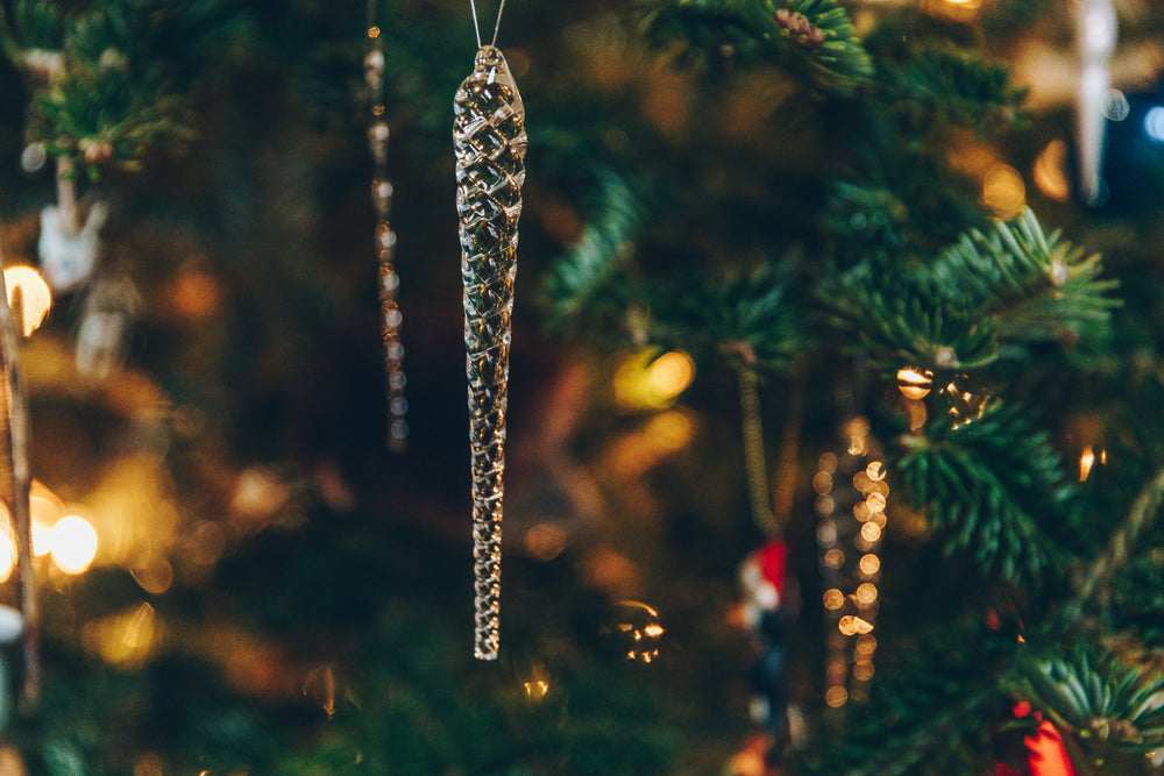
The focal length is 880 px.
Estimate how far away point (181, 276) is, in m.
0.38
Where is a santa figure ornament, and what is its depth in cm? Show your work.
Pixel: (767, 639)
Edge pixels: (765, 546), (772, 764)
Size in pixels = sqrt((772 - 765)^2 + (764 - 546)^2) = 218 px
Physical size ≈ 7.0 cm
Depth = focal length * physical size / size in pixels = 880 * 7.0 / 218 = 28.3 cm
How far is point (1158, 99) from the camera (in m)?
0.31
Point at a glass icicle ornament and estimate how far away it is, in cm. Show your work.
Pixel: (490, 301)
Edge pixels: (485, 655), (490, 45)
Size in pixels = sqrt((490 - 485)^2 + (655 - 45)^2) = 610 px
Physical size ≈ 14.5 cm
Depth = focal length * physical size / size in pixels = 880 * 14.5 / 610 = 20.9 cm
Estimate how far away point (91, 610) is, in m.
0.35
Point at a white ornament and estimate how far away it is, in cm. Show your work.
Pixel: (69, 247)
Edge pixels: (56, 291), (94, 203)
Size in pixels = sqrt((94 - 56)^2 + (291 - 203)^2) = 96 px
Physical size ≈ 3.0 cm
Depth = focal length * physical size / size in pixels = 880 * 3.0 / 96 = 27.5 cm
